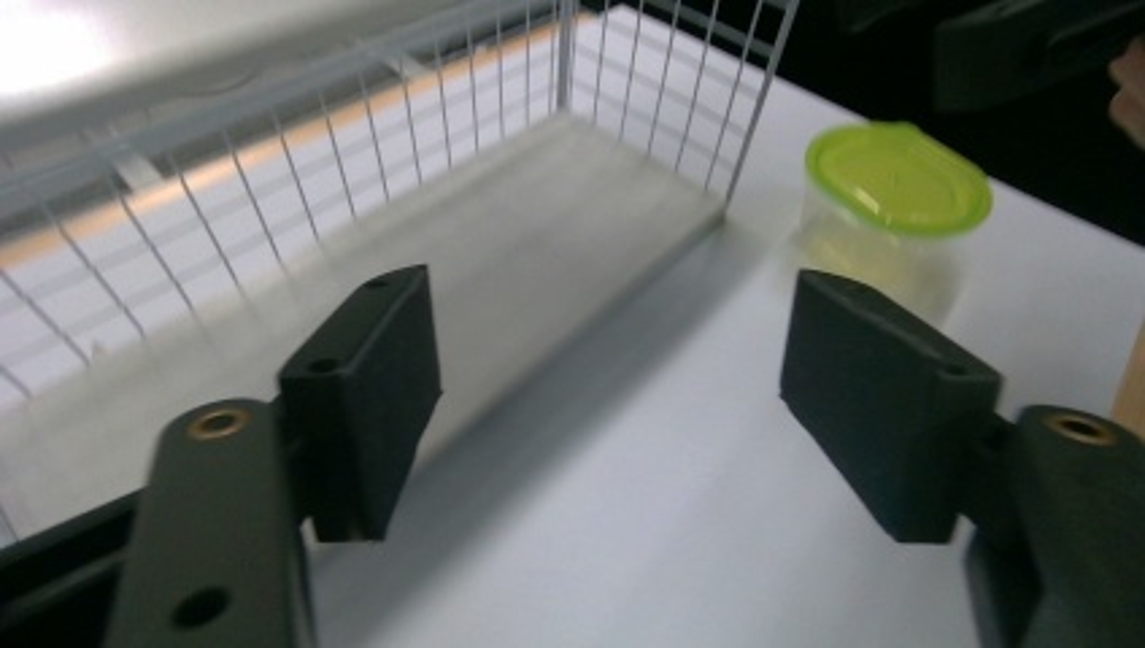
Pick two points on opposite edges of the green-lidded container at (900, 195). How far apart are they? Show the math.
Actual size ≈ 8.6 cm
Opposite edges: (809, 171), (954, 238)
Size in pixels = √((954 − 809)² + (238 − 171)²) = 160 px
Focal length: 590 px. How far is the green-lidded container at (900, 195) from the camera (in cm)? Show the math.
Depth = focal length × actual size / size in pixels = 590 × 8.6 / 160 = 31.7 cm
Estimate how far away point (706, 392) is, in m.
0.316
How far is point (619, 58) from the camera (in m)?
0.532
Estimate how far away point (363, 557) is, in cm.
25.0
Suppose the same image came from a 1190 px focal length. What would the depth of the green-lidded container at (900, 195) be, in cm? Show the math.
Depth = focal length × actual size / size in pixels = 1190 × 8.6 / 160 = 64.0 cm
